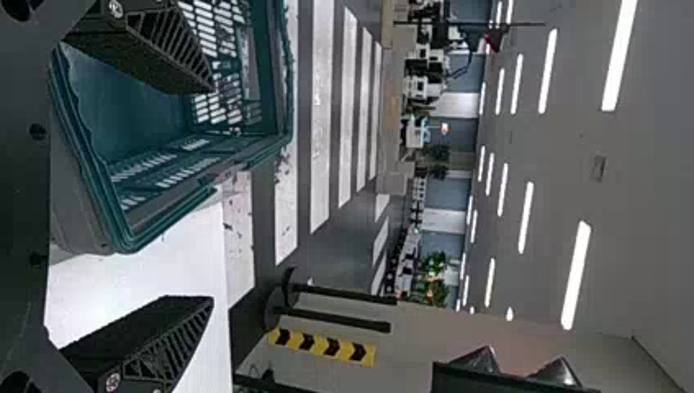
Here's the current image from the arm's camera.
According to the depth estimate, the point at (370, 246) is 6.7 meters from the camera.
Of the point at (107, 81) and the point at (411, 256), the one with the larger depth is the point at (411, 256).
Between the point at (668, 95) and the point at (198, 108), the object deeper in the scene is the point at (668, 95).
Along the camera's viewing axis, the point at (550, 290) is 4.5 meters out.
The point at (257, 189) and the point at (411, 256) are 8.9 meters apart.
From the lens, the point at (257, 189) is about 2.3 meters away.
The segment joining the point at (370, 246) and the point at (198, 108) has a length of 6.4 meters.
